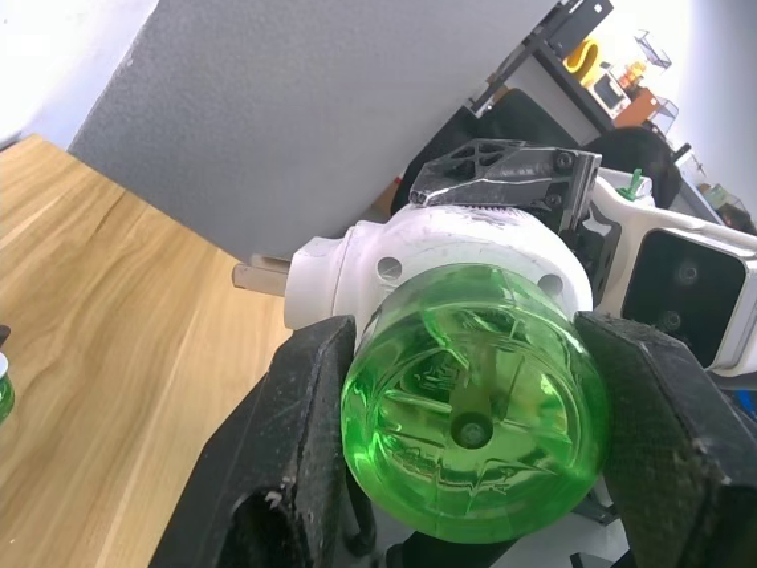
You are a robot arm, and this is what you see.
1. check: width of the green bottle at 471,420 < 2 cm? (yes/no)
no
